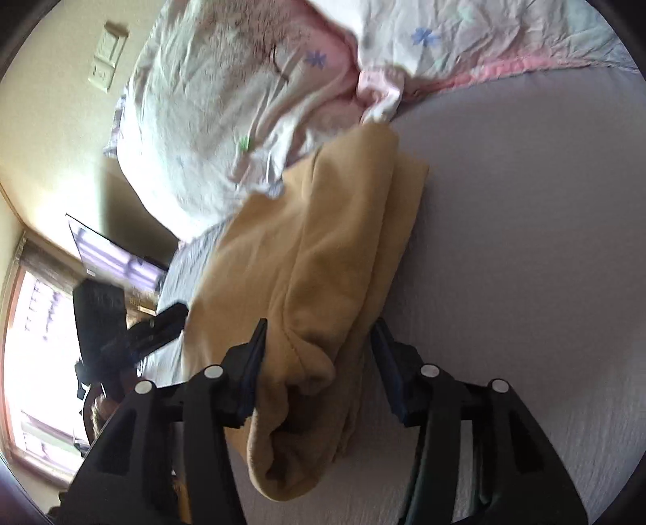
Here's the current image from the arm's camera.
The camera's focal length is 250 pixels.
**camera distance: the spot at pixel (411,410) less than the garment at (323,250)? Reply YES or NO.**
YES

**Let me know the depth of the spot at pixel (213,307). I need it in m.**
0.189 m

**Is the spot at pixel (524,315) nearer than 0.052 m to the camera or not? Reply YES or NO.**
NO

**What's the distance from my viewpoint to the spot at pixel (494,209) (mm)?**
122 mm

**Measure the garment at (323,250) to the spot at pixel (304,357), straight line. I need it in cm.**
5.1 cm

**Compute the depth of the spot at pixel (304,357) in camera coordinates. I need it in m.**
0.096 m

